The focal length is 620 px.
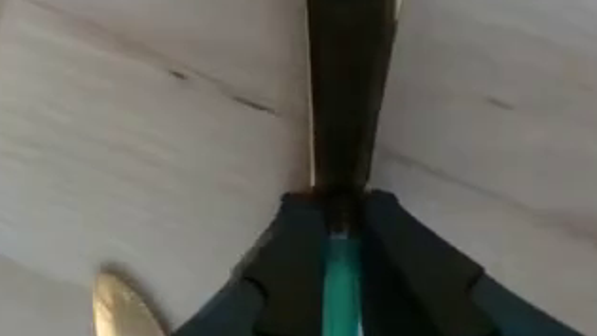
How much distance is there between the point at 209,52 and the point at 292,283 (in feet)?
0.163

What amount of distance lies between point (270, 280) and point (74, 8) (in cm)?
6.1

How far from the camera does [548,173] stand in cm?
11.4

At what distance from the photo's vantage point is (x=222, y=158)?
0.368 ft

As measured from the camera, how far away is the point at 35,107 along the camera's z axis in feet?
0.356

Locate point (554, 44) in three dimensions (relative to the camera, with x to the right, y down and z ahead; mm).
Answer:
(44, -21, 106)

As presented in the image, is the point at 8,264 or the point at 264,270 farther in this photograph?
the point at 8,264

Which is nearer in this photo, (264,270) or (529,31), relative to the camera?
(264,270)

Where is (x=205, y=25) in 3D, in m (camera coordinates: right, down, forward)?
(-0.016, -0.024, 0.104)

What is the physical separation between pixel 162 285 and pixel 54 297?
2.1 centimetres

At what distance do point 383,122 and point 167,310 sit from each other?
55 mm

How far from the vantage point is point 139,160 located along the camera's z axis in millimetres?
112

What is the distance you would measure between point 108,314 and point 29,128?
0.039 metres

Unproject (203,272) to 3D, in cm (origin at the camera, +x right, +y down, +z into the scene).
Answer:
(-1.8, 2.0, 12.0)

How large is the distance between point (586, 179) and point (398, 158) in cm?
3.5

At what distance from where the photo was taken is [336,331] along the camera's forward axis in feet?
0.377

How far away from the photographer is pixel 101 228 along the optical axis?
117 mm

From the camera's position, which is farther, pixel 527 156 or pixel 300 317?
pixel 527 156

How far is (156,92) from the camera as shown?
0.108 metres

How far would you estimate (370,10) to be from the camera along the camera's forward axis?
99 millimetres

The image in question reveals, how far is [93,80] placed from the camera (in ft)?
0.352
